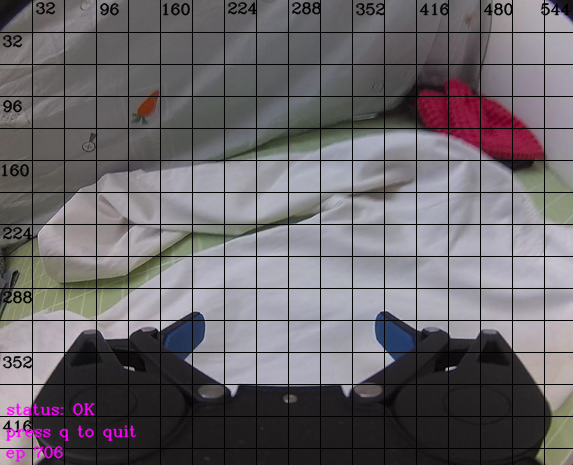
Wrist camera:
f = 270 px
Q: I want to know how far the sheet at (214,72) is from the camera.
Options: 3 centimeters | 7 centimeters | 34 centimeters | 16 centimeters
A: 34 centimeters
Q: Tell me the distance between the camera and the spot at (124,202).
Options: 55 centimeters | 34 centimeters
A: 34 centimeters
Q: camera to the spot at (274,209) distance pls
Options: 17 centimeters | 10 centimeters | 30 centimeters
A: 30 centimeters
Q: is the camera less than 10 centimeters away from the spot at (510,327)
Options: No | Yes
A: No
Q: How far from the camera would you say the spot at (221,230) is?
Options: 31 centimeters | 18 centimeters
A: 31 centimeters
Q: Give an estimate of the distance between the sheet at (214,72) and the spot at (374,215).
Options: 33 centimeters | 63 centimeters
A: 33 centimeters
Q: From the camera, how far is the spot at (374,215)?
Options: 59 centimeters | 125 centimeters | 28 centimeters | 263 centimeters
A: 28 centimeters
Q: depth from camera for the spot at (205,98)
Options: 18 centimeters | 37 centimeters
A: 37 centimeters
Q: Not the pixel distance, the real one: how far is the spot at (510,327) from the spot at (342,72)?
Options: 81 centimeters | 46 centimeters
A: 46 centimeters
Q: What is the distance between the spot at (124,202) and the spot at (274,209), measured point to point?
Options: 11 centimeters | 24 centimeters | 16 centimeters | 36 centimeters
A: 24 centimeters
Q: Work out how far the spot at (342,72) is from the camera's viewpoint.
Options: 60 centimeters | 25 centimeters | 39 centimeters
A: 39 centimeters
